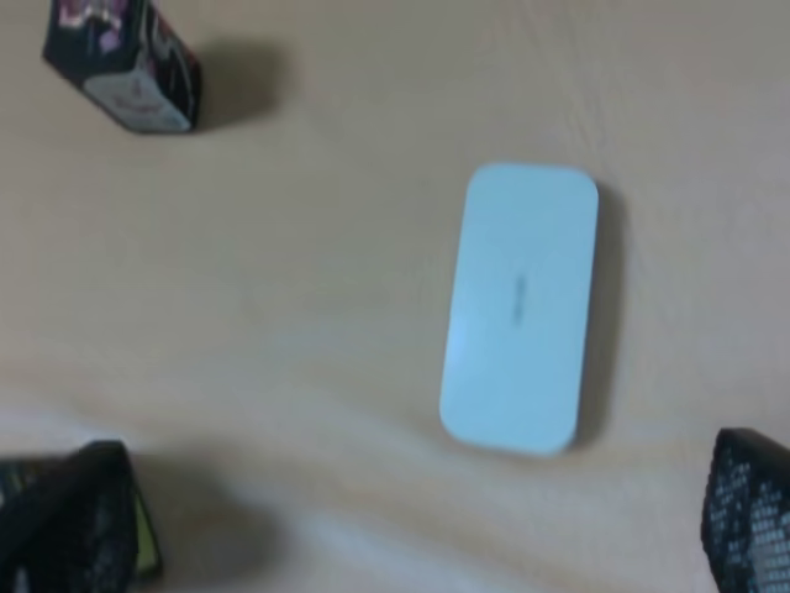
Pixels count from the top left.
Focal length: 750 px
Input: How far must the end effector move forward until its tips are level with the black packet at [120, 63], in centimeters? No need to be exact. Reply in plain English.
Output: To be level with the black packet at [120, 63], the gripper must still advance 27cm.
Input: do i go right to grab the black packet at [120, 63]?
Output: Nope.
